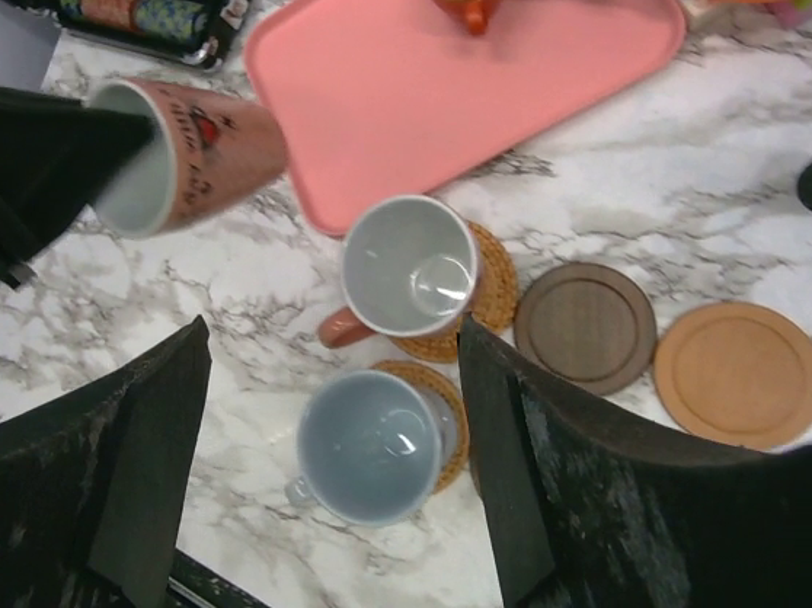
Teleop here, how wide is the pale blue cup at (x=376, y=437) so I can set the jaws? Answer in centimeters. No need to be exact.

9

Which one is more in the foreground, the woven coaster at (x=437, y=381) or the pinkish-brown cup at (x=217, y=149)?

pinkish-brown cup

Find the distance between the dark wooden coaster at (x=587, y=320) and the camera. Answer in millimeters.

382

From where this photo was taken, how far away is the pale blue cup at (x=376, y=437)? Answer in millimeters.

381

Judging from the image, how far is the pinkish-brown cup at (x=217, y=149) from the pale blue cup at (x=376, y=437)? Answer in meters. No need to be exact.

0.22

